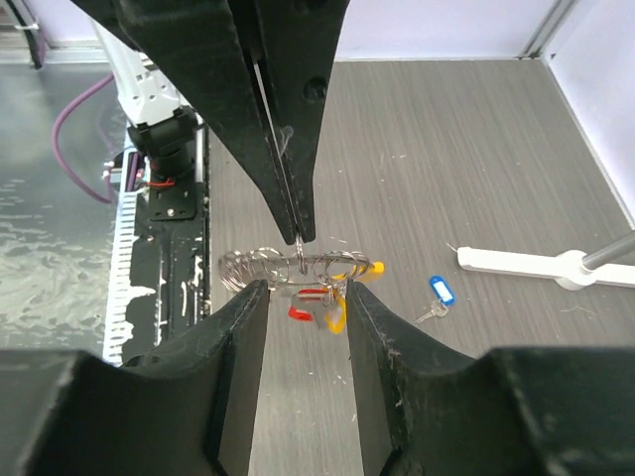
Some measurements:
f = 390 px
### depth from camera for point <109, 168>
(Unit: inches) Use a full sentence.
The scene depth at point <109, 168> is 25 in.

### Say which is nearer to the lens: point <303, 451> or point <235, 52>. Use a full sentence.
Comparing point <303, 451> and point <235, 52>, the smaller distance from the camera belongs to point <235, 52>.

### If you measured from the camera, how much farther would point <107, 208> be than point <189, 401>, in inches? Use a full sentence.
The depth of point <107, 208> minus the depth of point <189, 401> comes out to 21 in.

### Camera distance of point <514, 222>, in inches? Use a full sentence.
Relative to the camera, point <514, 222> sits at a depth of 25 in.

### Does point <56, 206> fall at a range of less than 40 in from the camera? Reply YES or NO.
YES

